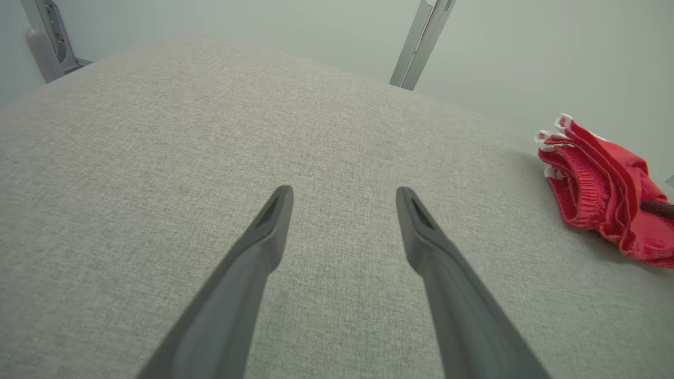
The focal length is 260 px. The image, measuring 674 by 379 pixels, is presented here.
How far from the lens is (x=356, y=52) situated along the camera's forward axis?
682 mm

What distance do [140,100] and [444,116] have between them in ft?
1.188

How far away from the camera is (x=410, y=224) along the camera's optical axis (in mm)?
86

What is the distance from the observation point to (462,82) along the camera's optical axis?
2.284ft

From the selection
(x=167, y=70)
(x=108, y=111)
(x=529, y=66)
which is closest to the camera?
(x=108, y=111)

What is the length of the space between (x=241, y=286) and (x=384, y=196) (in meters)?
0.163

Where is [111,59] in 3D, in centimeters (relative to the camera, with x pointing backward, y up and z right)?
(-29.2, 14.5, -26.7)

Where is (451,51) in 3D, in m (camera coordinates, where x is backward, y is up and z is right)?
(-0.650, 0.334, 0.294)

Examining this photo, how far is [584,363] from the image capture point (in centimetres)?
16.2

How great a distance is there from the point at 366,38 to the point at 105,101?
1.954ft

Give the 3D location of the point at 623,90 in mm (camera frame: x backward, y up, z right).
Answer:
(-646, 245, 769)

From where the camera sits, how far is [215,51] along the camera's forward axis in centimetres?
34.7

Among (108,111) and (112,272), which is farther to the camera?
(108,111)

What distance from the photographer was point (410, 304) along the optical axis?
162mm

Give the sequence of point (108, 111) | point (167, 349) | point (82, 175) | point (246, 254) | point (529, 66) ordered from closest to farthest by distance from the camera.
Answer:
1. point (167, 349)
2. point (246, 254)
3. point (82, 175)
4. point (108, 111)
5. point (529, 66)

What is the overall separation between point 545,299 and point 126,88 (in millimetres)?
411

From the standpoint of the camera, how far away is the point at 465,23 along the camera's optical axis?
604 millimetres

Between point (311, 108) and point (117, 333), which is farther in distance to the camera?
point (311, 108)

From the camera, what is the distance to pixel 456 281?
0.216ft

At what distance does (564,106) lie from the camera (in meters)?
0.697

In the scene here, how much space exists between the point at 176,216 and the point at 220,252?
4.0cm

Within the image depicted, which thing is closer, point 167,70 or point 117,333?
point 117,333

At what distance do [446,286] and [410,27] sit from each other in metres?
0.711
